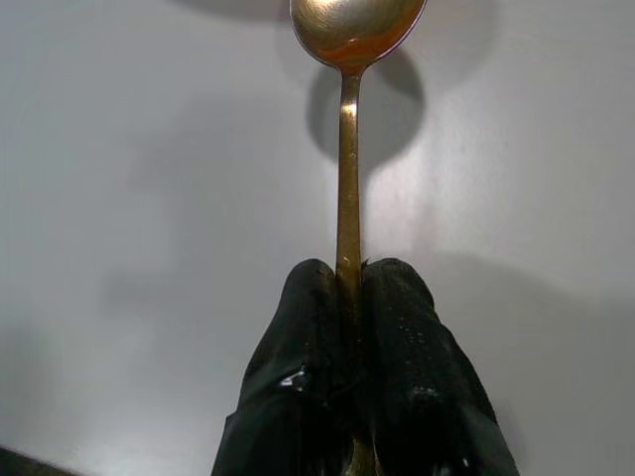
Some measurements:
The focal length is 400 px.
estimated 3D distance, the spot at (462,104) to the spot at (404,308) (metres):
0.096
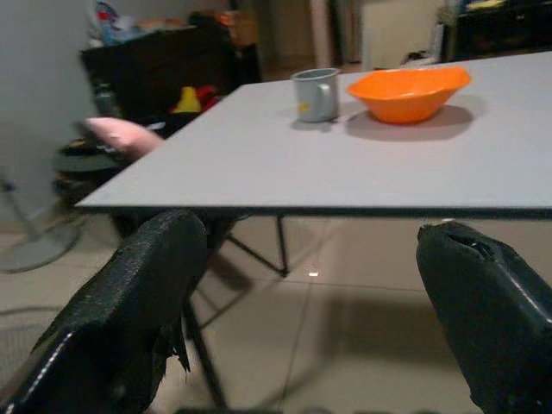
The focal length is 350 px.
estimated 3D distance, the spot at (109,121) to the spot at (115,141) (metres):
0.103
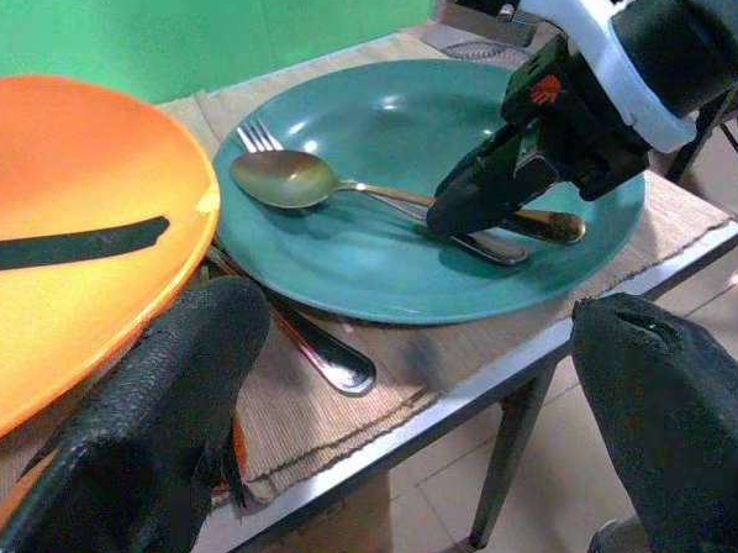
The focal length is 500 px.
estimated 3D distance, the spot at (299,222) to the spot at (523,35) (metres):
0.149
